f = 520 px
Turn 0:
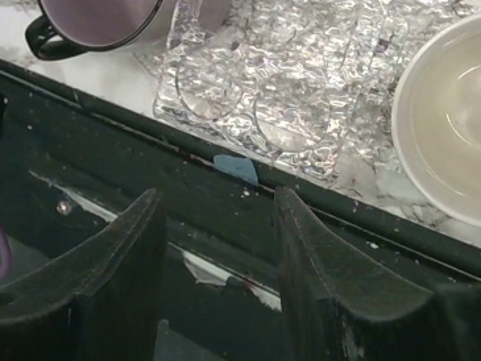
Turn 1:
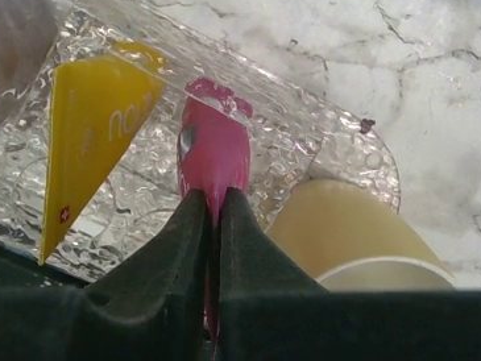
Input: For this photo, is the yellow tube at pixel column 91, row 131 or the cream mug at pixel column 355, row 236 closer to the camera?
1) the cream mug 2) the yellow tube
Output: 2
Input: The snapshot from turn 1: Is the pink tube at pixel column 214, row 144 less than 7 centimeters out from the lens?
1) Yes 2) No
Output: 2
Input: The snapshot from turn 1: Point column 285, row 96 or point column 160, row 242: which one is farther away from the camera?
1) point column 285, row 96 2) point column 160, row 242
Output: 1
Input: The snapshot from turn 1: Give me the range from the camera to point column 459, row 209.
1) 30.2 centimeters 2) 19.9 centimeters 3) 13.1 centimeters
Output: 1
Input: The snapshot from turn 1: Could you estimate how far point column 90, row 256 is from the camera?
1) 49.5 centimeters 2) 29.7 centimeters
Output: 2
